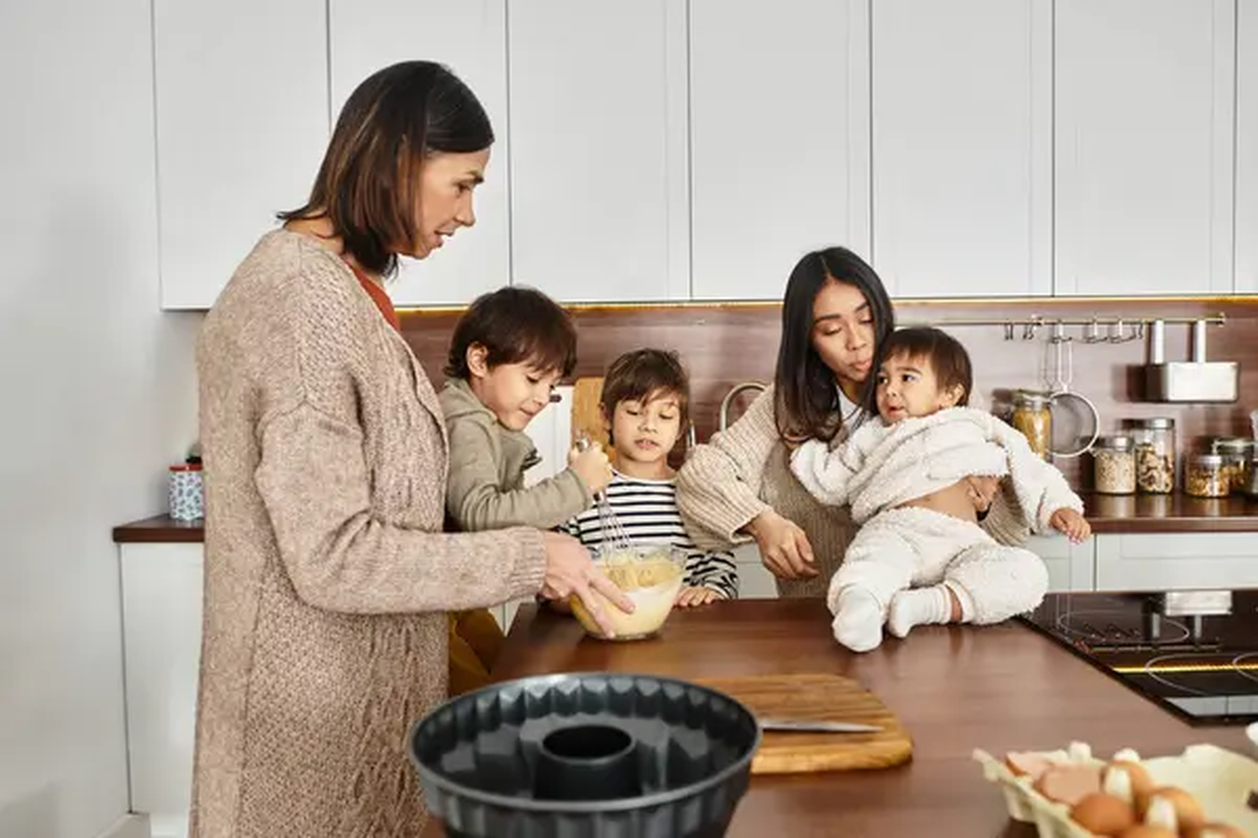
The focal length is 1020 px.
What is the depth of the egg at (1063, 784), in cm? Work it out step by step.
Edge pixels: (1034, 784), (1100, 784)
Real size ≈ 4.3 cm
Apparent size = 1100 − 1034 = 66 px
Depth = focal length × real size ÷ apparent size = 1020 × 4.3 ÷ 66 = 66.5 cm
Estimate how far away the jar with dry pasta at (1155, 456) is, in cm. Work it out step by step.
Edge pixels: (1152, 418), (1155, 494)
Real size ≈ 22.7 cm
Apparent size = √((1155 − 1152)² + (494 − 418)²) = 76 px
Depth = focal length × real size ÷ apparent size = 1020 × 22.7 ÷ 76 = 304.7 cm
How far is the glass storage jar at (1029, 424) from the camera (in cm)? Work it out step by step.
Edge pixels: (1046, 393), (1044, 459)
Real size ≈ 19.6 cm
Apparent size = √((1046 − 1044)² + (459 − 393)²) = 66 px
Depth = focal length × real size ÷ apparent size = 1020 × 19.6 ÷ 66 = 302.9 cm
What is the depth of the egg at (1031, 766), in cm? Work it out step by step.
Edge pixels: (1004, 762), (1058, 762)
Real size ≈ 3.6 cm
Apparent size = 1058 − 1004 = 54 px
Depth = focal length × real size ÷ apparent size = 1020 × 3.6 ÷ 54 = 68.0 cm
